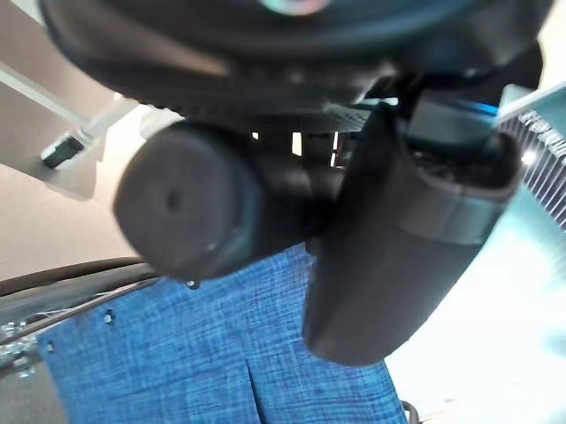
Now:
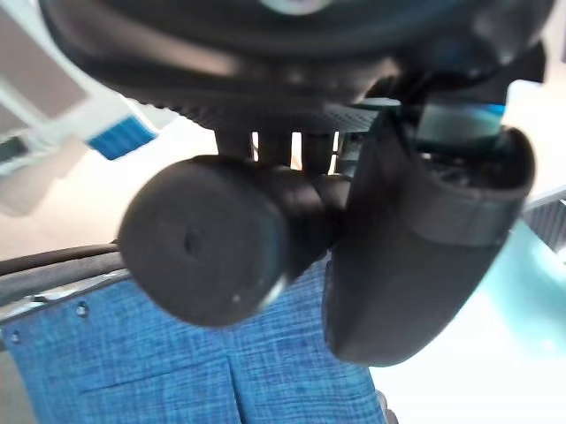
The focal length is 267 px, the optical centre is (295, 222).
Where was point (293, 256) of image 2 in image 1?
on the gripper
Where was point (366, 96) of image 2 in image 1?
on the gripper
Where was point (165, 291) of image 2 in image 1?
on the gripper
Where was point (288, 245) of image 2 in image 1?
on the gripper
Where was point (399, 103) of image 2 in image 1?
on the gripper
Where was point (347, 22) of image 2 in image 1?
on the gripper
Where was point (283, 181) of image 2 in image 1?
on the gripper
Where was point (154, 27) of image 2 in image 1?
on the gripper
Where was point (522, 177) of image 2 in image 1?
on the gripper
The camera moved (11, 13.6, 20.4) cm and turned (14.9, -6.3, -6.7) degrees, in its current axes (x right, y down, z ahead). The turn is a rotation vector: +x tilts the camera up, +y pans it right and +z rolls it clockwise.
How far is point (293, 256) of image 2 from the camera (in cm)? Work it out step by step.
In image 1: it moves with the camera, so can't triangulate
Depth: about 5.5 cm
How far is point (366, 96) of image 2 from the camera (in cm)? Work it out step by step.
In image 1: it moves with the camera, so can't triangulate
Depth: about 6.1 cm
